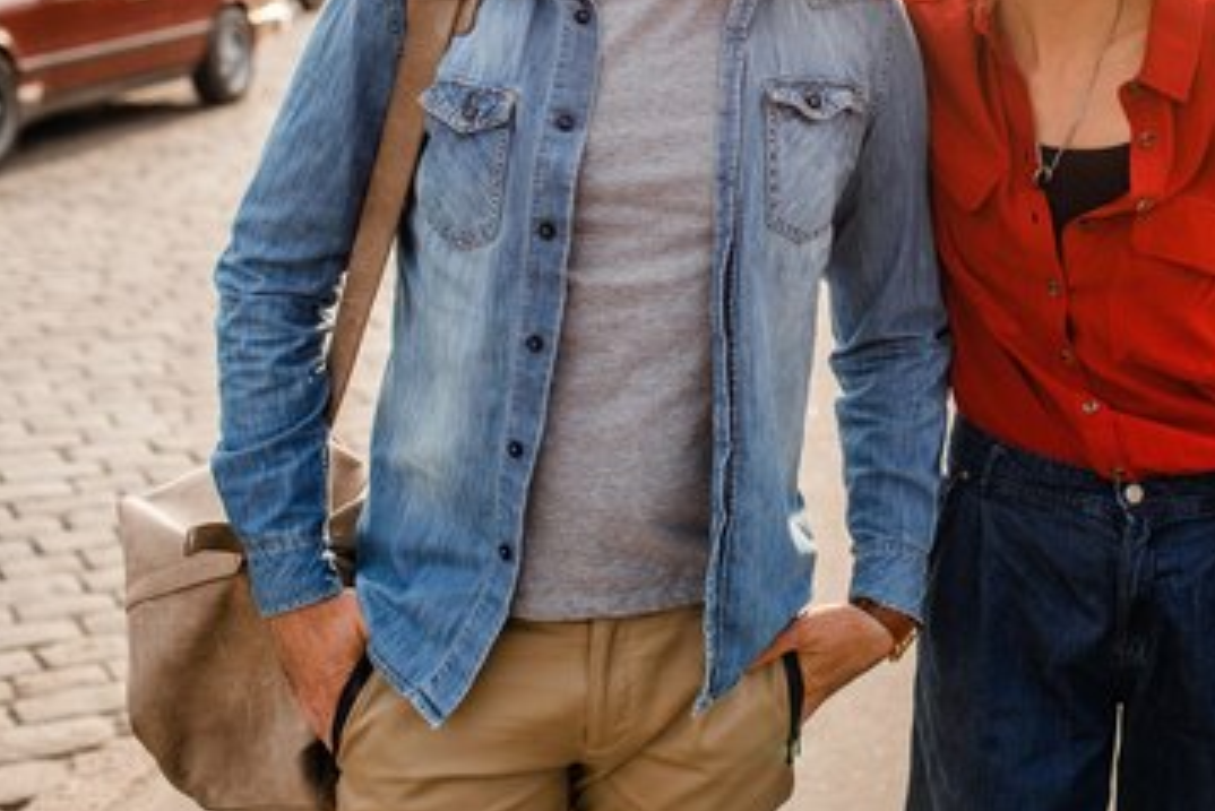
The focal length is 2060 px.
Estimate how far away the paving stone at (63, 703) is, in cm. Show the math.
Edge pixels: (18, 701), (123, 699)
Physical size ≈ 23.1 cm
Size in the image = √((123 - 18)² + (701 - 699)²) = 105 px
Depth = focal length · physical size / size in the image = 2060 · 23.1 / 105 = 453.2 cm
